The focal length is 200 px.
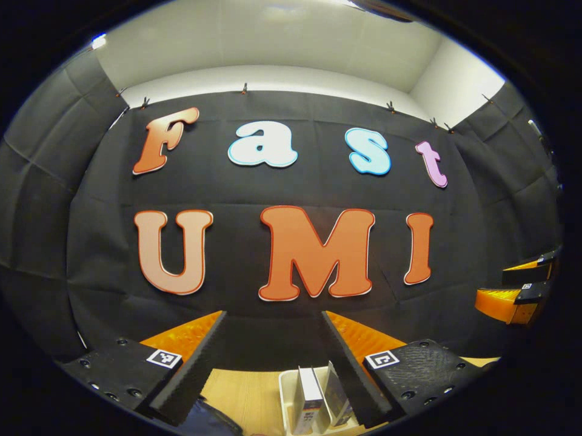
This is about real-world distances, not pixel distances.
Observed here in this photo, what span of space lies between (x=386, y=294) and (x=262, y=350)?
1.542ft

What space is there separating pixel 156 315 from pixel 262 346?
0.393 m

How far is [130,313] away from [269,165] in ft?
2.655

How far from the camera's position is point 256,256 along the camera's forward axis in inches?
21.23

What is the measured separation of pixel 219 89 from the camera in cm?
67.4

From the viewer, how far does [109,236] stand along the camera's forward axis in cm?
46.5

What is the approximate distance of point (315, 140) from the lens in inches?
25.27

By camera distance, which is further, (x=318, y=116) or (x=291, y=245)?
(x=318, y=116)

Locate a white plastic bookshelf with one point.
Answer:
[286,387]

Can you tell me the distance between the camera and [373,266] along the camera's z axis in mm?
577

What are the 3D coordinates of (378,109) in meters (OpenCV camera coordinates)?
(0.453, -0.612, 0.758)

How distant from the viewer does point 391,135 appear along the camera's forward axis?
72.5 cm

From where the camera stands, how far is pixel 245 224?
552 millimetres

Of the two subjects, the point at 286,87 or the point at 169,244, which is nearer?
the point at 169,244

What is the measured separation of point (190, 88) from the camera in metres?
0.657

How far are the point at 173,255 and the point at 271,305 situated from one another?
1.159ft

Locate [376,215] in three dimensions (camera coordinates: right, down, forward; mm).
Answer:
(291, -10, 618)
